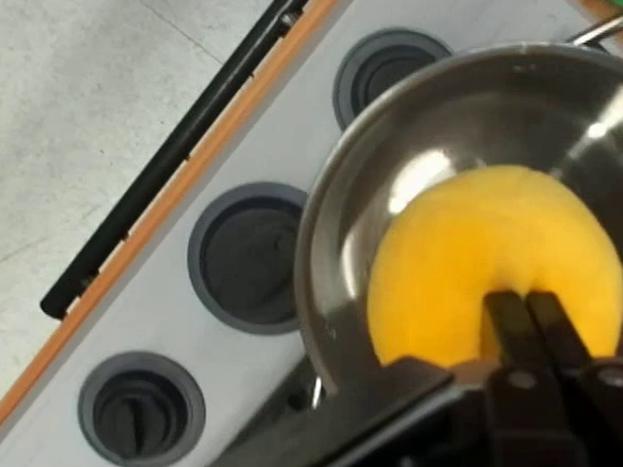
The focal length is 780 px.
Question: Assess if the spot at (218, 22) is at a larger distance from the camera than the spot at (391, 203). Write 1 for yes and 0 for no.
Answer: 1

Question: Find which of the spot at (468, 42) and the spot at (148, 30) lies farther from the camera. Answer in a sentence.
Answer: The spot at (148, 30) is farther.

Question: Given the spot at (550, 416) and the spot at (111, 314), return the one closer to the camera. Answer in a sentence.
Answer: It's the spot at (550, 416).

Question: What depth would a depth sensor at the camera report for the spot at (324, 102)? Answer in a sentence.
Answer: The depth is 292 mm.

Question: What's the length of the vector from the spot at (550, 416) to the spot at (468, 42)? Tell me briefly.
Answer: ~204 mm

